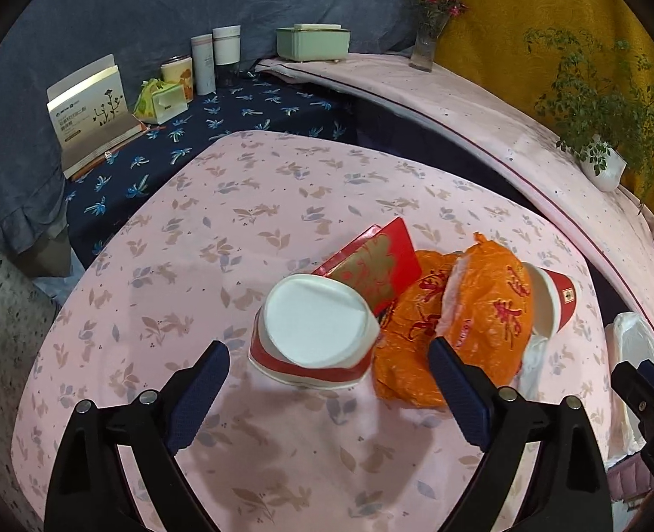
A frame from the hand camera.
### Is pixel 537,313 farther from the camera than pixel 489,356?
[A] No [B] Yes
B

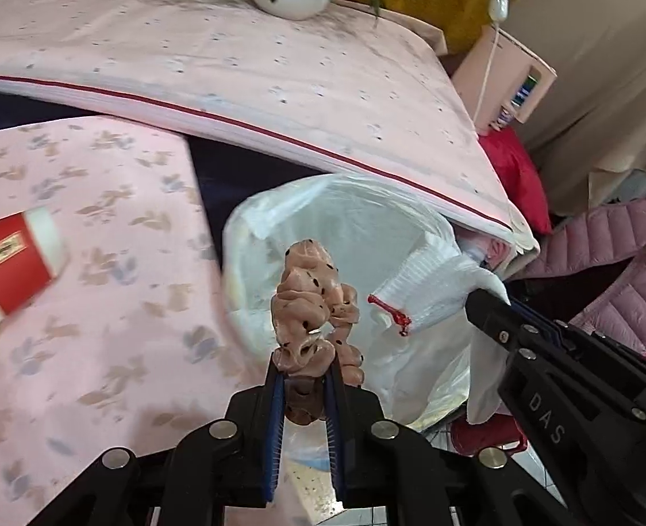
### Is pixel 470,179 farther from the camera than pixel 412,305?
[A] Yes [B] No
A

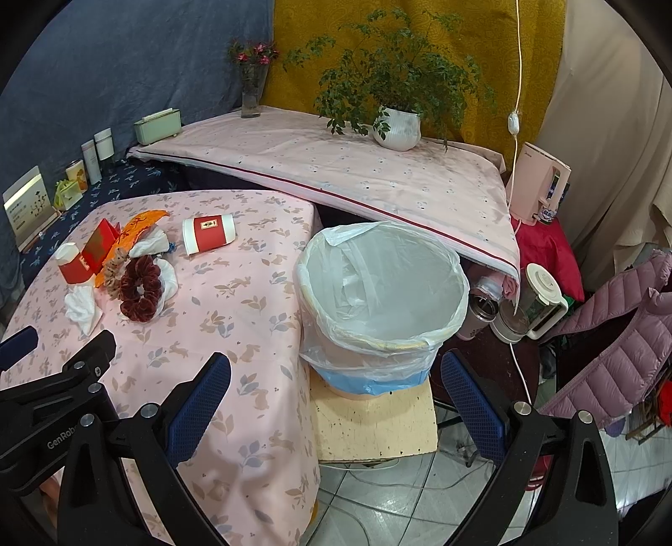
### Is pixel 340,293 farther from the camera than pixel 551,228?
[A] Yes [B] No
B

